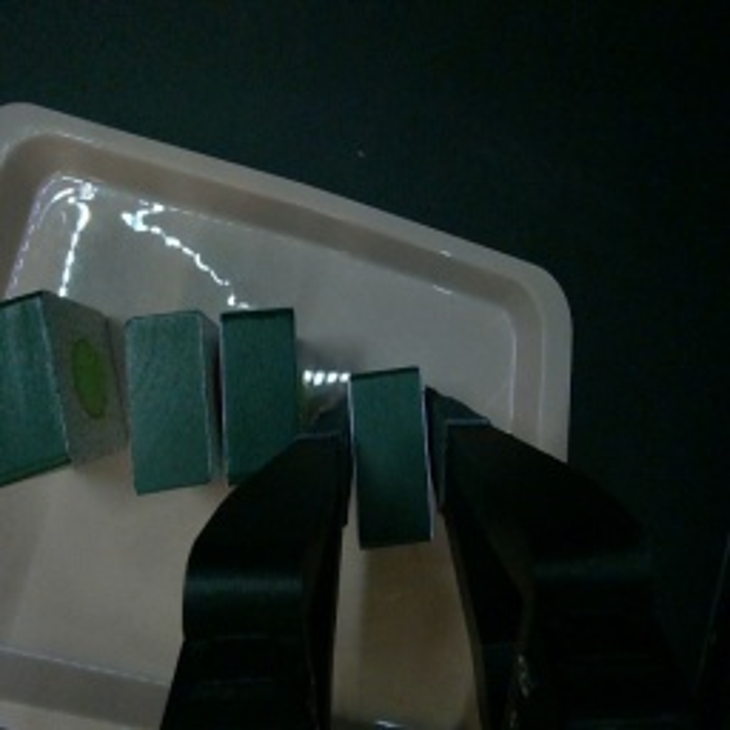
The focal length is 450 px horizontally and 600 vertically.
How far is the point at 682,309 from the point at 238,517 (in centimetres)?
20.1

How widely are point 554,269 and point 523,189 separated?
0.093ft

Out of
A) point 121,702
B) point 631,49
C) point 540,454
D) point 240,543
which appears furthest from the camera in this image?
point 631,49

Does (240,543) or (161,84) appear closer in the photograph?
(240,543)

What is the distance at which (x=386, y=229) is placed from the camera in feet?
0.543

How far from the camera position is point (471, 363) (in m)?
0.178

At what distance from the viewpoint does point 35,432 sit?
12.2 cm

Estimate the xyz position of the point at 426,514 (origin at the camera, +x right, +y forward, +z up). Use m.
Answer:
(0.016, 0.125, -0.031)

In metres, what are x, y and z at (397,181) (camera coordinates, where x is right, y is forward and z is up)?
(0.012, 0.180, 0.056)

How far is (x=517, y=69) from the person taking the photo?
0.191 metres

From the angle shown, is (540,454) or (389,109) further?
(389,109)

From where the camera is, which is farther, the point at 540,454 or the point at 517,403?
the point at 517,403

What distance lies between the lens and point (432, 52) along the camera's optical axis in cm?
18.6

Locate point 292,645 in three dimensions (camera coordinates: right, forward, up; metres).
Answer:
(-0.012, 0.070, -0.033)

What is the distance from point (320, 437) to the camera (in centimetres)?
11.2

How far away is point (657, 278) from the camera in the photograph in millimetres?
193

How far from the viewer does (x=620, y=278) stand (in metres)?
0.191

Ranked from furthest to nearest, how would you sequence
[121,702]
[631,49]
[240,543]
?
[631,49] → [121,702] → [240,543]

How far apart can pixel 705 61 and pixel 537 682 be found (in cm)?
23.4

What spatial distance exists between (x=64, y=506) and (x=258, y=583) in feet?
0.410

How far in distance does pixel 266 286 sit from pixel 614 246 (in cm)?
14.8

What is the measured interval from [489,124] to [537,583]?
157 millimetres

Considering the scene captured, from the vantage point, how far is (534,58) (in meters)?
0.192
